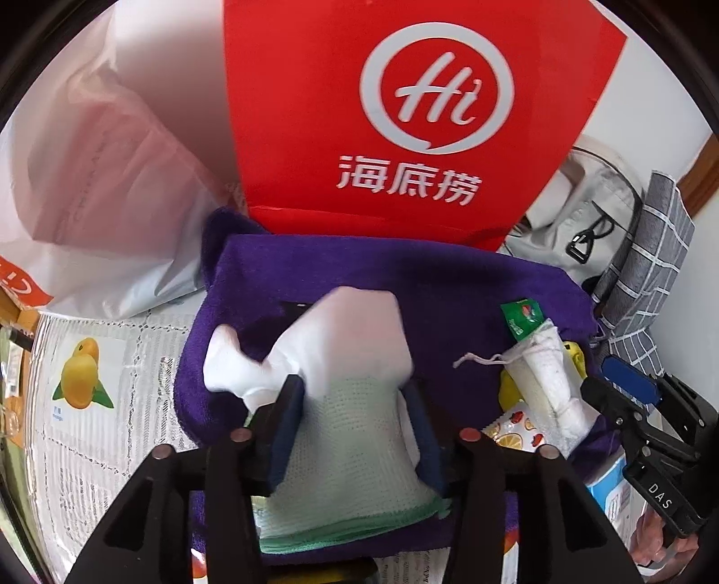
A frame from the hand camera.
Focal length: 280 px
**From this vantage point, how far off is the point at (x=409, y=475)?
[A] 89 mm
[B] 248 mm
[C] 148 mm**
[A]

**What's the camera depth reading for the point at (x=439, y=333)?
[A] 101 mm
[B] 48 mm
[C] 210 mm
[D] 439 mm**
[C]

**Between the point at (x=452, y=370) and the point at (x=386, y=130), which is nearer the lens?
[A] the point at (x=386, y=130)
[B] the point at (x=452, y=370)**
[A]

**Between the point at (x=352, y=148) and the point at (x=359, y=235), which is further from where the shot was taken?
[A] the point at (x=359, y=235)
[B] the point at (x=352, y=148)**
[A]

